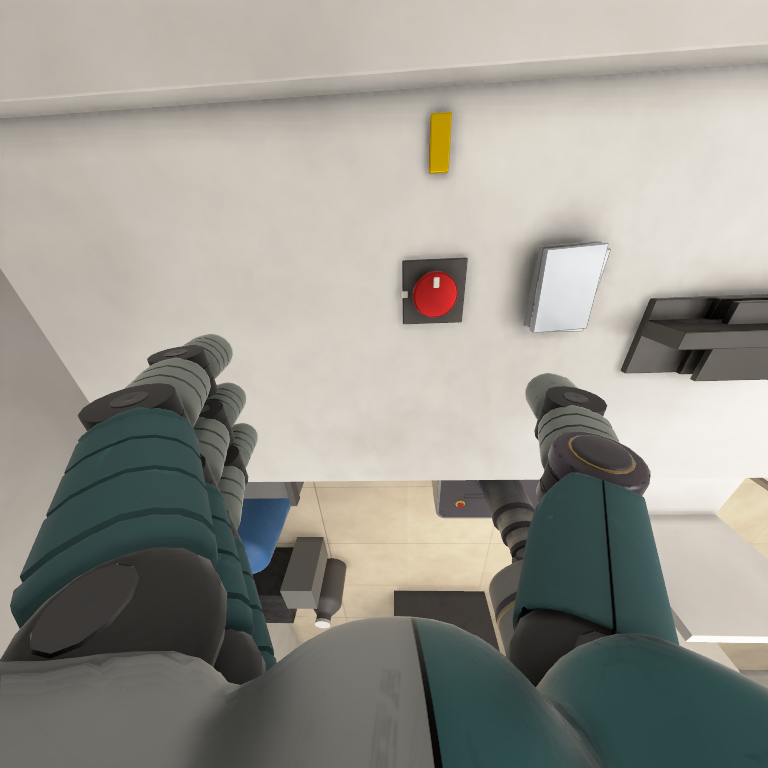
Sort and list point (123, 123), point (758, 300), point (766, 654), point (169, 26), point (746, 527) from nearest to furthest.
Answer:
point (169, 26) → point (123, 123) → point (758, 300) → point (746, 527) → point (766, 654)

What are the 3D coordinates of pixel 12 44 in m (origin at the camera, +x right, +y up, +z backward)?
(-0.366, 0.335, -0.267)

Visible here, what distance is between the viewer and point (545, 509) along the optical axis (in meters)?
0.10

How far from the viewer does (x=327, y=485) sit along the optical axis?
1.74 meters

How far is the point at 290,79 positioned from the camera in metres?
0.27

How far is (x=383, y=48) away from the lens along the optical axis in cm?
26.2

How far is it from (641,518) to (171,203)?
54.1cm

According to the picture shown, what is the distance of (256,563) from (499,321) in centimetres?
163.4

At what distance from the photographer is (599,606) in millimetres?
68

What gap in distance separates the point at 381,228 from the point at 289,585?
2.11 m

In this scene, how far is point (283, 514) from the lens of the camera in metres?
1.62

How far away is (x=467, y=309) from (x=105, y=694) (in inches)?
17.50

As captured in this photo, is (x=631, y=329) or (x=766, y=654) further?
(x=766, y=654)

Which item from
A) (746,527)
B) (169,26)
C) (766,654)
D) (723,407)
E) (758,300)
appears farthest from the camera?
(766,654)

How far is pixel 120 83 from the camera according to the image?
278mm

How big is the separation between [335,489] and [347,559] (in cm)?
79.7

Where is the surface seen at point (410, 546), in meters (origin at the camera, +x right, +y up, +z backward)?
(0.199, -1.217, -2.030)

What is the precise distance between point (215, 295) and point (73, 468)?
420mm

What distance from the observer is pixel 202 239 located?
38.1 centimetres

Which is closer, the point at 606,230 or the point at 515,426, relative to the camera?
the point at 606,230

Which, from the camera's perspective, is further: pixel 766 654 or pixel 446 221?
pixel 766 654

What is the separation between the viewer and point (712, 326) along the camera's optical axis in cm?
37.0

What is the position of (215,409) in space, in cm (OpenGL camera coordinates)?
(-10.2, -1.5, -16.4)
